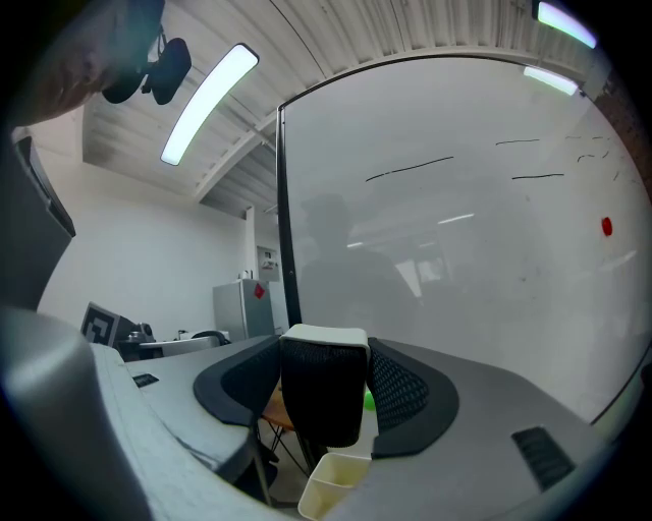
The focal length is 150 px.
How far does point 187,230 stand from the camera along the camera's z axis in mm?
1939

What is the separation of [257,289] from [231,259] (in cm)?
105.0

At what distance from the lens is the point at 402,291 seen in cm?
17.1

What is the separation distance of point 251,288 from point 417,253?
2.07 metres

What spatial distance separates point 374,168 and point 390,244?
0.401 feet

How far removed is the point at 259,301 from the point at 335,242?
204.5 centimetres

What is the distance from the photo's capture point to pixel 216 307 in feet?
6.42

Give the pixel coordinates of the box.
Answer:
(333,482)

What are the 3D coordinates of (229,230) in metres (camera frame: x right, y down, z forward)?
(-1.846, -0.549, 2.638)

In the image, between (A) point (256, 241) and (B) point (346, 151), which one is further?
(A) point (256, 241)

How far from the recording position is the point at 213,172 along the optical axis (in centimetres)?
177.1

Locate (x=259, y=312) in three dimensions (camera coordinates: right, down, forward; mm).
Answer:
(-895, 715, 1898)

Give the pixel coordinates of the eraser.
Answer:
[324, 392]

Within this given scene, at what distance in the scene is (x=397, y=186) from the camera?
0.19 m

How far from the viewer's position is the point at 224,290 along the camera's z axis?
1905mm

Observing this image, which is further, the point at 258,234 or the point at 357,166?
the point at 258,234

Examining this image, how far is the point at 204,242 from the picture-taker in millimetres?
2148

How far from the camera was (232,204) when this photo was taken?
277.4cm

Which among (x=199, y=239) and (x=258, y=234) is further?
(x=258, y=234)
